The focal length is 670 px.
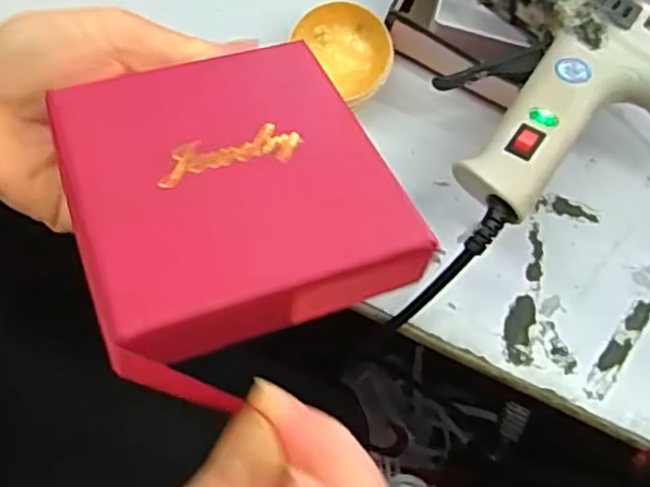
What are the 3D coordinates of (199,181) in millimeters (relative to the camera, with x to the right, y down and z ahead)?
(-36, -18, 184)

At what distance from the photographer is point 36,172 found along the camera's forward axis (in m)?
0.213

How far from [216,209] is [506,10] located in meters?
0.221

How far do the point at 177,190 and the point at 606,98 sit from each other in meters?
0.207

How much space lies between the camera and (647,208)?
1.183ft

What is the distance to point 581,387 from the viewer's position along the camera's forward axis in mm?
339

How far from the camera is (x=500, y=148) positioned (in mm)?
293

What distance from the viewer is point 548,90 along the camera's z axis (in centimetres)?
30.1

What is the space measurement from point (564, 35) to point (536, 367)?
153 millimetres

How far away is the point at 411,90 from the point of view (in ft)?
1.164

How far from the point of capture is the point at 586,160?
1.188 ft

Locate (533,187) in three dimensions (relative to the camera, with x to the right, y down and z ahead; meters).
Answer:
(0.083, -0.025, 0.289)

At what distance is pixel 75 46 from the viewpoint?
200 millimetres

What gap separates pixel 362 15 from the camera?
1.096ft

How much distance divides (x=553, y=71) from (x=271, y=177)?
170 mm

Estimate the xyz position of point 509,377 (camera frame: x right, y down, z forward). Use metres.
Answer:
(0.083, 0.060, 0.336)
